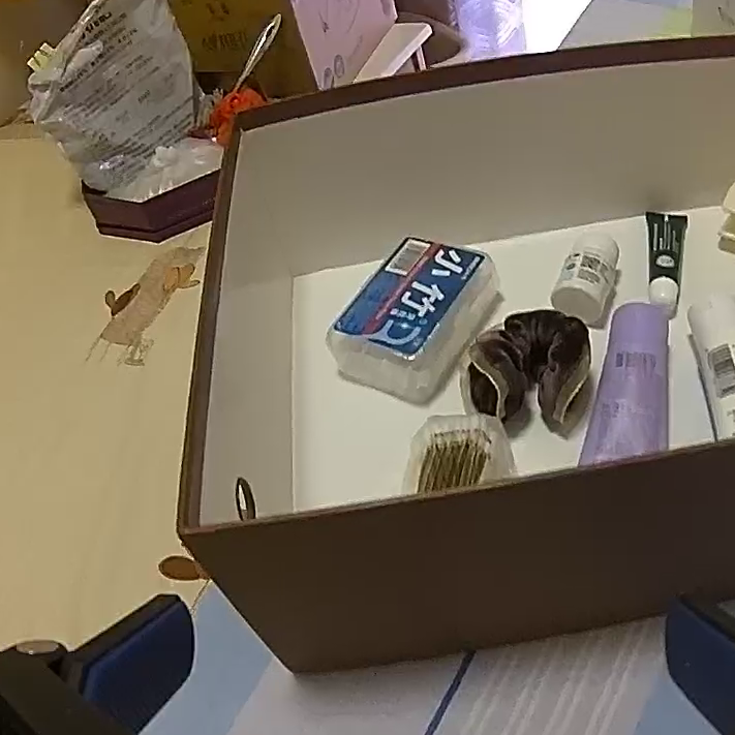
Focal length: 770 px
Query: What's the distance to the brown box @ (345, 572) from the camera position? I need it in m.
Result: 0.232 meters.
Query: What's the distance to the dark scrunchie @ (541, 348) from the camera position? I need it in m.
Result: 0.351 meters.
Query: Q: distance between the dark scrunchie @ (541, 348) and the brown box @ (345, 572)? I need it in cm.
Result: 16.2 centimeters.
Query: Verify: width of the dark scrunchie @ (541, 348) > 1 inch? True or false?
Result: True.
